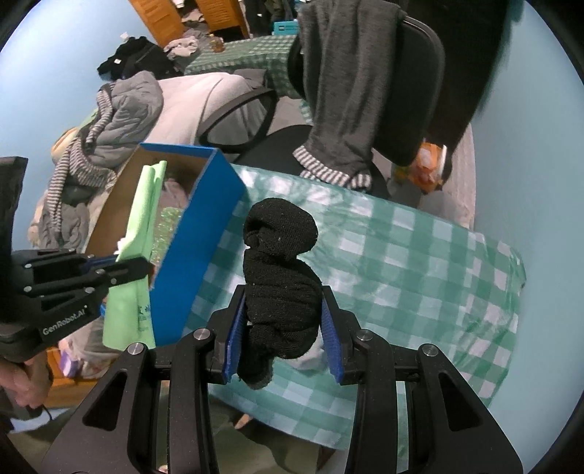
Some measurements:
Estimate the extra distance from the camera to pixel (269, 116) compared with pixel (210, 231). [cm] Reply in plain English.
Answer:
Pixel (269, 116) sits 36.4cm further back.
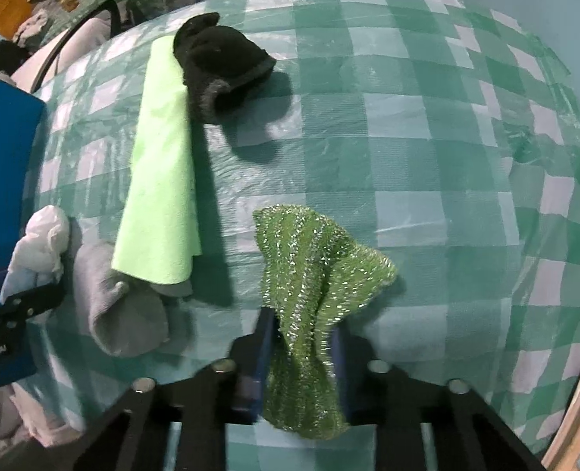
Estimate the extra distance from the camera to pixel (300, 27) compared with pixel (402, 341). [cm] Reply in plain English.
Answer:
Pixel (300, 27) sits 2.0cm further back.
